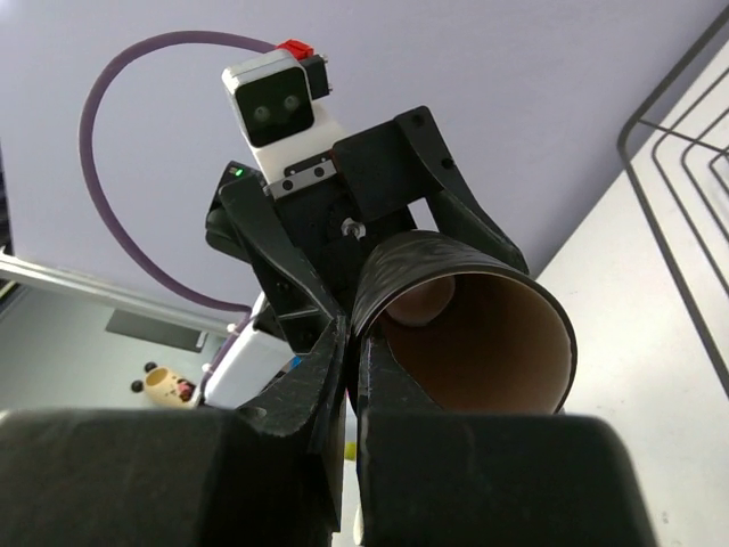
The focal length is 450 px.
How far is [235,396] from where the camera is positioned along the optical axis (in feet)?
1.680

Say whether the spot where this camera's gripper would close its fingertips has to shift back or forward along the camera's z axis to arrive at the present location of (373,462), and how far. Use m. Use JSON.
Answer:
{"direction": "back", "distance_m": 0.118}

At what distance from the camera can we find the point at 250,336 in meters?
0.421

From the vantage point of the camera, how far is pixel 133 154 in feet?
2.155

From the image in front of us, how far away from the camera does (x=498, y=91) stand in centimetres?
58.6

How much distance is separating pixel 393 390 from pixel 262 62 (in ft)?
0.715

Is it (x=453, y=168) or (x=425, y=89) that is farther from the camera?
(x=425, y=89)

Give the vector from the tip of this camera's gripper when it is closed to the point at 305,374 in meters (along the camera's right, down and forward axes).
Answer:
(-0.009, 0.003, -0.056)

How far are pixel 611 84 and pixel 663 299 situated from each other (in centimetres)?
28.6

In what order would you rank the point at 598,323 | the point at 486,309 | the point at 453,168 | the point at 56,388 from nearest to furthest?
the point at 486,309 → the point at 453,168 → the point at 598,323 → the point at 56,388

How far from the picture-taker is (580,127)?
609 millimetres

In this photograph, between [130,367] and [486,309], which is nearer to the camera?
[486,309]

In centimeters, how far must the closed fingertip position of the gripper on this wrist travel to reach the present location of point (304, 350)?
10.6

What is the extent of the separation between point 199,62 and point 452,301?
20.62 inches

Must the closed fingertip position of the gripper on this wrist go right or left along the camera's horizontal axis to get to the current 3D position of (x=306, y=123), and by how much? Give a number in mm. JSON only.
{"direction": "left", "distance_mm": 34}

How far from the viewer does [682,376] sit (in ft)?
1.401

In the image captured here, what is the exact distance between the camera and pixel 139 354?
277.0cm

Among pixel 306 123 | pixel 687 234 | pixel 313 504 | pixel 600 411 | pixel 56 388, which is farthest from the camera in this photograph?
pixel 56 388

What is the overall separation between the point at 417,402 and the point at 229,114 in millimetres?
614

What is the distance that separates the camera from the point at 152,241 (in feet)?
2.492

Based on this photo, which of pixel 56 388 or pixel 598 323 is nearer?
pixel 598 323

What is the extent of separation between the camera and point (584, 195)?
67.4 centimetres

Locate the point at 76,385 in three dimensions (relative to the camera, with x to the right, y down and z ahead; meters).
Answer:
(-1.728, 0.666, 2.577)

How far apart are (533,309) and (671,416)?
15.02 inches

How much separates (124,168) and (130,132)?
2.48 inches

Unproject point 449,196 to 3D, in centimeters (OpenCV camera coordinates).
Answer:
(3.9, -3.8, 22.9)

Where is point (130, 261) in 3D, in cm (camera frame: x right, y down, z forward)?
(-44.2, -1.8, 80.7)
